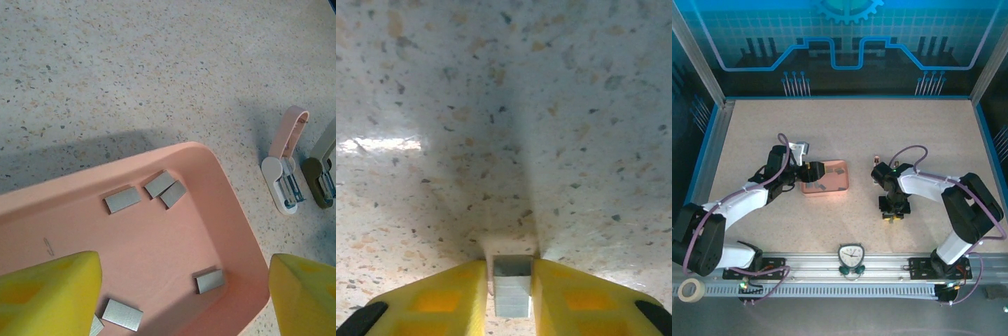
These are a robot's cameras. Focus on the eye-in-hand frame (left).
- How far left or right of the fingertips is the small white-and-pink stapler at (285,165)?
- Right 107 millimeters.
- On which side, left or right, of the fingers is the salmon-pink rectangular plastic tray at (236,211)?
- Right.
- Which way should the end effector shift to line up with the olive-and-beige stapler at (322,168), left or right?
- Right.
